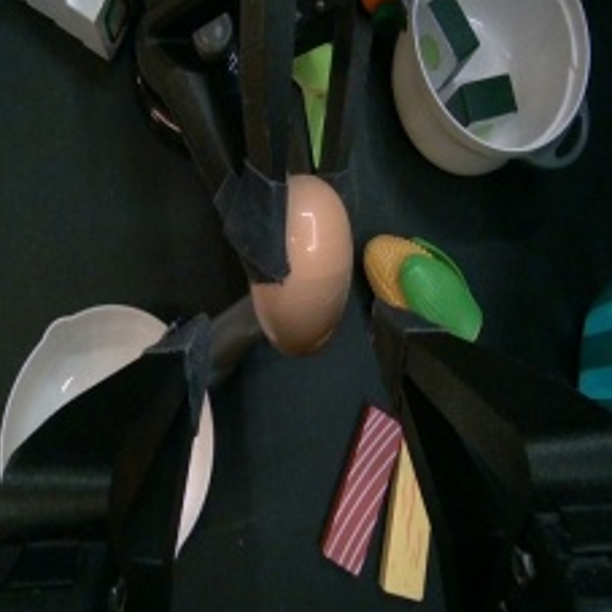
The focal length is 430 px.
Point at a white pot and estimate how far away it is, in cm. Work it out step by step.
Pixel: (559, 55)
Endpoints: (394, 53), (589, 53)
Span in pixels = 589 - 394 = 195 px
Real span ≈ 13.2 cm
Distance from the camera = focal length × real span / span in pixels = 430 × 13.2 / 195 = 29.1 cm
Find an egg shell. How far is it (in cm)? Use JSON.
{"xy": [308, 262], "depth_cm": 15.0}
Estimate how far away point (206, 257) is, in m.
0.294
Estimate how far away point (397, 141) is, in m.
0.328
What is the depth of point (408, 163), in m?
0.326
